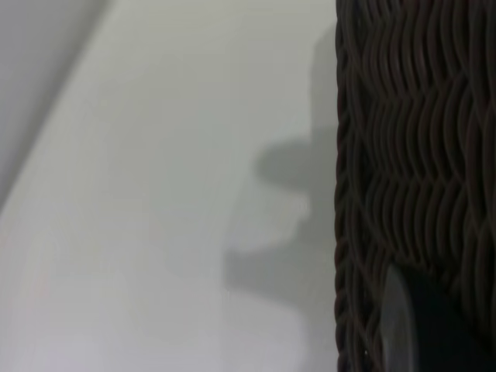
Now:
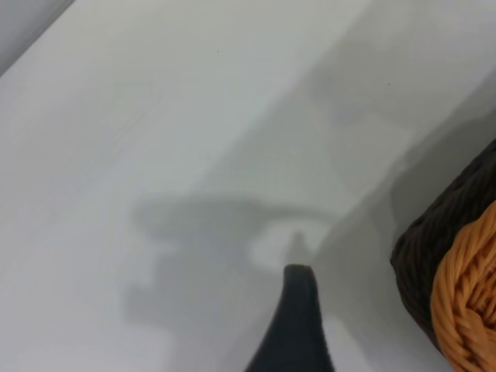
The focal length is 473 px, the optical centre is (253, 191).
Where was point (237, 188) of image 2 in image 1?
[293, 226]
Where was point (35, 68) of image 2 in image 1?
[61, 143]
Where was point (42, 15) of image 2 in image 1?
[54, 85]
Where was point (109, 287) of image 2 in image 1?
[183, 355]
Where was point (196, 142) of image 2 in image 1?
[237, 184]
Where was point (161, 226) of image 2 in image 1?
[221, 283]
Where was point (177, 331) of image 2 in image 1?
out of view
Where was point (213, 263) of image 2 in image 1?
[285, 315]
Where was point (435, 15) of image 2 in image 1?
out of view
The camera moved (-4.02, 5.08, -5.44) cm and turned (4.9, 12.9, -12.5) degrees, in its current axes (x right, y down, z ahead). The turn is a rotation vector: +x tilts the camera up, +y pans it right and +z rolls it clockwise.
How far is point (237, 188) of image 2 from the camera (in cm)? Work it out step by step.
Match in image 1: (293, 226)
Lens distortion: small
Corrected for the turn = (293, 226) rotated by (-4.9, -12.9, 12.5) degrees = (173, 264)
Shift in y = 264 - 188 = 76 px
Pixels from centre = 264 - 191 = 73 px
Depth = (focal length × move down - pixels from centre × move ahead) / shift = (473 × 5.08 - 73 × (-5.44)) / 76 = (2402.84 - (-397.12)) / 76 = 2799.96 / 76 = 36.8 cm
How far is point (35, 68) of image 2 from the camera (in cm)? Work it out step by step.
Match in image 1: (61, 143)
Lens distortion: small
Corrected for the turn = (61, 143) rotated by (-4.9, -12.9, 12.5) degrees = (-61, 122)
Shift in x = -61 - 35 = -96 px
Pixels from centre = -61 - 253 = -314 px
Depth = (focal length × move right - pixels from centre × move ahead) / shift = (473 × (-4.02) - (-314) × (-5.44)) / (-96) = (-1901.46 - 1708.16) / (-96) = -3609.62 / (-96) = 37.6 cm
